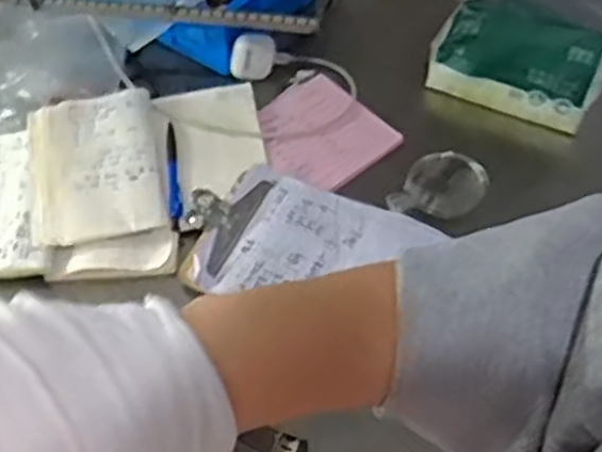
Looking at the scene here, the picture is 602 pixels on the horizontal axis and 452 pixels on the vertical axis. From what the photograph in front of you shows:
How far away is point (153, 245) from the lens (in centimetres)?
75.0

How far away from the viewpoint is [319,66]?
88.9 cm

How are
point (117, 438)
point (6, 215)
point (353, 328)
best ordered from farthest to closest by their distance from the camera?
point (6, 215) > point (353, 328) > point (117, 438)

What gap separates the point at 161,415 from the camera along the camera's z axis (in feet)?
0.912

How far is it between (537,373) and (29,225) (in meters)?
0.554

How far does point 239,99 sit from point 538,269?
0.552m

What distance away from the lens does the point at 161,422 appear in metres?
0.277

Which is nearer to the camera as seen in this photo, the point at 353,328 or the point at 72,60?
the point at 353,328

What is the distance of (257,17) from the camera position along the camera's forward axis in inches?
31.84

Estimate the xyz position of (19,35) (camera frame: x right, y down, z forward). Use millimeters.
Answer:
(-316, -214, 890)

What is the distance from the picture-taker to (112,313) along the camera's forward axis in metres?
0.306

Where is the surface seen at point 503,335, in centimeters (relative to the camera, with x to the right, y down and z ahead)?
(7.9, 4.3, 32.3)

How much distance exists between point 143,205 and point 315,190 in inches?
6.56

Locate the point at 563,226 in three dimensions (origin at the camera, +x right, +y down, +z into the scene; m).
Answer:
(0.111, 0.000, 0.350)

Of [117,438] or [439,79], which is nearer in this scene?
[117,438]

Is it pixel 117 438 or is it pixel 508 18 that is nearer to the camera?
pixel 117 438

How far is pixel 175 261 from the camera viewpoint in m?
0.747

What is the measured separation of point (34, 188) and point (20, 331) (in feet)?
1.735

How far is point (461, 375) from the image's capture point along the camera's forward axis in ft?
1.079

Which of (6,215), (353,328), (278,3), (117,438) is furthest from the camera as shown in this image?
(278,3)

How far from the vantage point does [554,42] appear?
0.796m

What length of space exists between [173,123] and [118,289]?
191 mm

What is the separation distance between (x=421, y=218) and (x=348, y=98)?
157mm
